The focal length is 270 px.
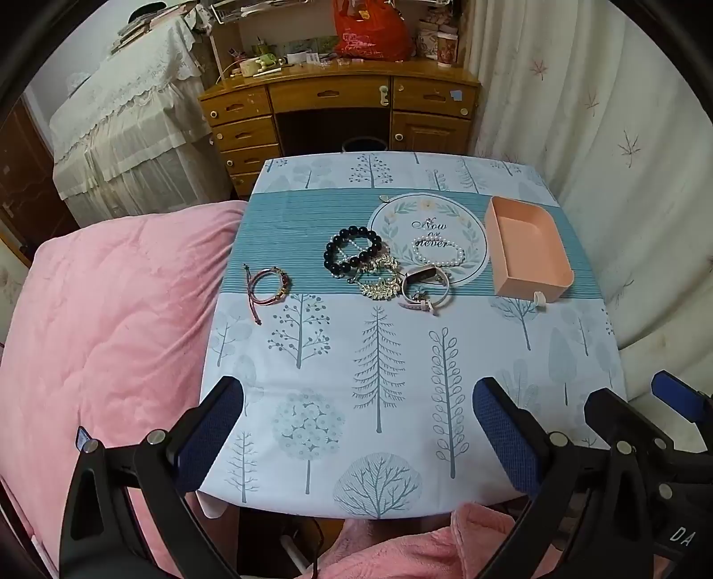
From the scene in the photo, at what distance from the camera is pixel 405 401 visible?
0.308m

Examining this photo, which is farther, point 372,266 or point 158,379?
point 158,379

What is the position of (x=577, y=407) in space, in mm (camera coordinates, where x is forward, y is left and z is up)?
(276, -319, -151)

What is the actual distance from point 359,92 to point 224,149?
69.8 cm

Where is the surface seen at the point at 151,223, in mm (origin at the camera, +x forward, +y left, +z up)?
(683, 659, 254)

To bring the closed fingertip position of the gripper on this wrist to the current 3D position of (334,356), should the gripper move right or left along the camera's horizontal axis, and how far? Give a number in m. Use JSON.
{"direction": "left", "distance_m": 0.025}

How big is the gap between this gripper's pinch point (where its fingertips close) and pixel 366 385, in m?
0.201

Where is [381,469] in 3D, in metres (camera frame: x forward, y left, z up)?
(0.272, -0.029, -0.191)

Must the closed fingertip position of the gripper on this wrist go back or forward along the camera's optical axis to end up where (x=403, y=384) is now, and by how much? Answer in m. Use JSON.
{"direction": "forward", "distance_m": 0.188}

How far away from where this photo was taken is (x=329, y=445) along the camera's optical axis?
288 mm

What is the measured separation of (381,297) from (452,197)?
258 mm

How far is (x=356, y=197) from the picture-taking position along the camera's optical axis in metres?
0.473

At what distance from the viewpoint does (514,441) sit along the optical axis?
0.071 m

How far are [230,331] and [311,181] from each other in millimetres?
330

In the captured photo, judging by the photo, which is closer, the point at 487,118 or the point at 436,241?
the point at 436,241

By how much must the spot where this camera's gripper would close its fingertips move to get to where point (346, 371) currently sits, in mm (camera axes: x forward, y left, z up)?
(199, 10, -50)

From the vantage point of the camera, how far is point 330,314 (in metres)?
0.366

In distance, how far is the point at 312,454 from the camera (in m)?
0.284

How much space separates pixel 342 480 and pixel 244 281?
1.024ft

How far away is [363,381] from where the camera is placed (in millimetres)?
322

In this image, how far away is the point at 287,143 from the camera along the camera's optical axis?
3.686 ft

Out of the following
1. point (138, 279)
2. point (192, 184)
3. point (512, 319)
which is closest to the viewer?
point (512, 319)

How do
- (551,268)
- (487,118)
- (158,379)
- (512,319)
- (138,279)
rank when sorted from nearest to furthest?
(512,319) < (551,268) < (158,379) < (138,279) < (487,118)

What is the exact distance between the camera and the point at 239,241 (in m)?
0.440

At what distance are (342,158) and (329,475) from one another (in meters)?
0.578

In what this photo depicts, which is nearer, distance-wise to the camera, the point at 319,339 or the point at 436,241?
the point at 319,339

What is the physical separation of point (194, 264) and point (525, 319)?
0.695 metres
